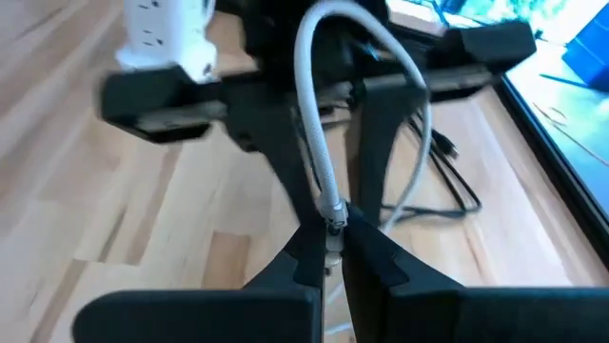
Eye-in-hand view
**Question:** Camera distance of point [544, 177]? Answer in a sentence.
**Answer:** The camera is 401 mm from point [544, 177].

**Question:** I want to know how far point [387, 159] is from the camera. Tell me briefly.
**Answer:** Roughly 134 mm from the viewpoint.

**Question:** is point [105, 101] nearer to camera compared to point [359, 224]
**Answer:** no

